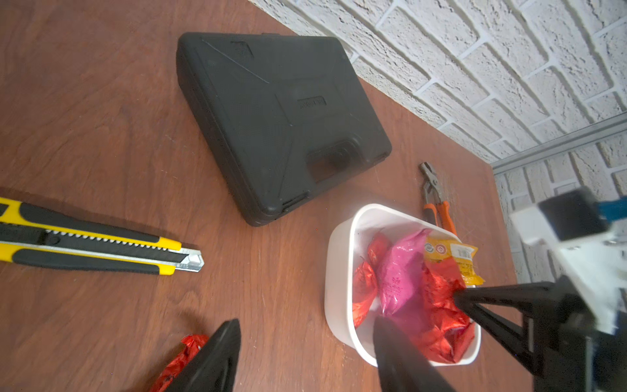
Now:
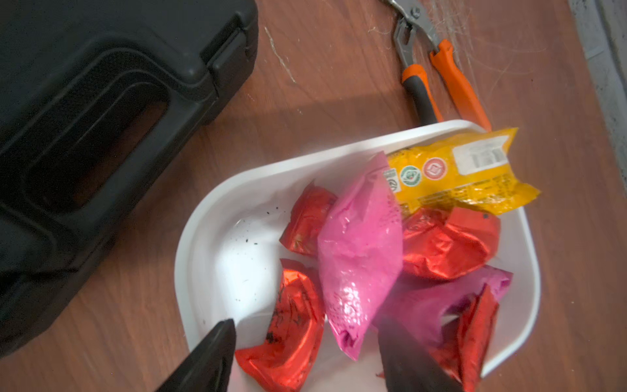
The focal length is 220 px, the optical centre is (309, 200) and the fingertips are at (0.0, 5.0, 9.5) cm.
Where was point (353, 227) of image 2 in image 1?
[407, 251]
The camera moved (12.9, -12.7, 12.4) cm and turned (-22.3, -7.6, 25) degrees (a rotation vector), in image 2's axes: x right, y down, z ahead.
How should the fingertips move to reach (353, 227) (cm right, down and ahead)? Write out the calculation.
Same point in image 1: (407, 251)
Lens distortion: small
Without the rotation = (407, 251) rotated by (22.3, 7.6, -25) degrees = (441, 109)
Parallax in y = 109 - 227 = -118 px
Pixels from centre = 109 - 200 = -91 px
Depth = (focal length × move down - pixels from centre × move ahead) / parallax = (220 × (-12.7) - (-91) × 12.4) / (-118) = (-2794 - (-1128.4)) / (-118) = -1665.6 / (-118) = 14.1 cm
Right of the camera = (x - centre x) × depth / focal length = (353 - 309) × 14.1 / 220 = 2.8 cm
Down from the camera = (y - centre y) × depth / focal length = (227 - 200) × 14.1 / 220 = 1.7 cm
From the fingertips = (right, down, depth) - fingertips = (2.8, 1.7, 14.1) - (0.0, 5.0, 9.5) = (2.8, -3.3, 4.6) cm
Between the fingers? no
